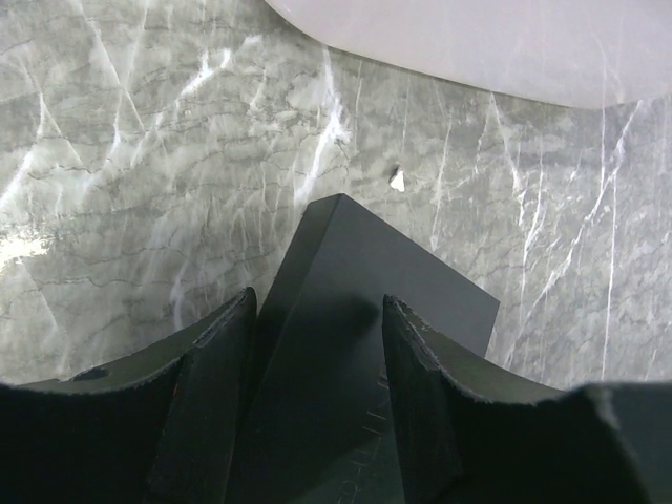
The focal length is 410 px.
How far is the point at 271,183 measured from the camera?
0.527ft

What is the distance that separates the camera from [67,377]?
0.402ft

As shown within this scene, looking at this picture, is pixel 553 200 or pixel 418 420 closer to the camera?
pixel 418 420

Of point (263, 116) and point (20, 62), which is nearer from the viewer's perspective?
point (20, 62)

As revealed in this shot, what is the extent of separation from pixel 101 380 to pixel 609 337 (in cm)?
33.3

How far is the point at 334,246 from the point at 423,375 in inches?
2.81

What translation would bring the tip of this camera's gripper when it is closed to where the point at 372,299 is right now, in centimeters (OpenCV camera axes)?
(2.0, -0.1, 0.3)

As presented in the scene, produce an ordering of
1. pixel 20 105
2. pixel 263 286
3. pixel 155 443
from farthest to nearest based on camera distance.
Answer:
1. pixel 263 286
2. pixel 20 105
3. pixel 155 443

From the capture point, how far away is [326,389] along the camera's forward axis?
0.463ft

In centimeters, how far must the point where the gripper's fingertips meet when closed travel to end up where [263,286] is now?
2.3

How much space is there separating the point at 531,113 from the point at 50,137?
0.832 feet

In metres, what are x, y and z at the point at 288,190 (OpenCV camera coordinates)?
(-0.018, -0.026, 0.164)

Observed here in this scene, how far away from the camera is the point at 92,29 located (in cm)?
13.0

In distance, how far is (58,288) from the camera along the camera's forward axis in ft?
0.40

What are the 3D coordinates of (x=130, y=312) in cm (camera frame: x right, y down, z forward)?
(-6.6, 1.9, 13.2)

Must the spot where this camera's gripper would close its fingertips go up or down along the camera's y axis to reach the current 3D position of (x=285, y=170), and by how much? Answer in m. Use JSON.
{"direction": "up", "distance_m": 0.051}

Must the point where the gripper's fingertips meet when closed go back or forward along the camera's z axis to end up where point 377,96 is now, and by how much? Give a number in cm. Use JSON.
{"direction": "forward", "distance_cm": 4.1}

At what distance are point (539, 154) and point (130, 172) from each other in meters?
0.23

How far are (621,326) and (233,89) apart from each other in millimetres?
318

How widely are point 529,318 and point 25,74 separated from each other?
0.26m

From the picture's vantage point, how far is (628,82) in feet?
1.05

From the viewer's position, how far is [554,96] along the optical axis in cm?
24.5

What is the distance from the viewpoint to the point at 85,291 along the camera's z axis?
0.413 ft

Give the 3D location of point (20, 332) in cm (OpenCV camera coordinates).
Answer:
(-9.1, 2.2, 11.7)

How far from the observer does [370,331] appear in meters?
0.15

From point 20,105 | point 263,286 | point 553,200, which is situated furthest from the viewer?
point 553,200

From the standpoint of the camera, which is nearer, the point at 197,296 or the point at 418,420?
the point at 418,420
